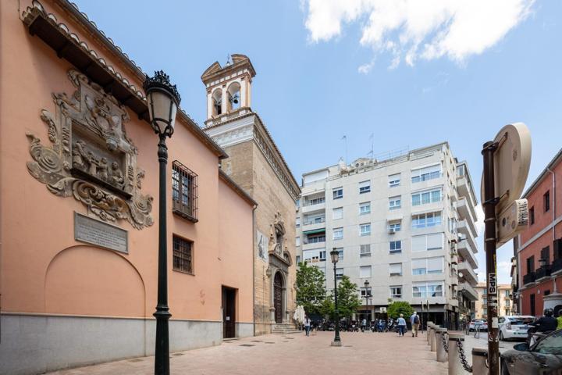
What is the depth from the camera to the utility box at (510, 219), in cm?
280.1
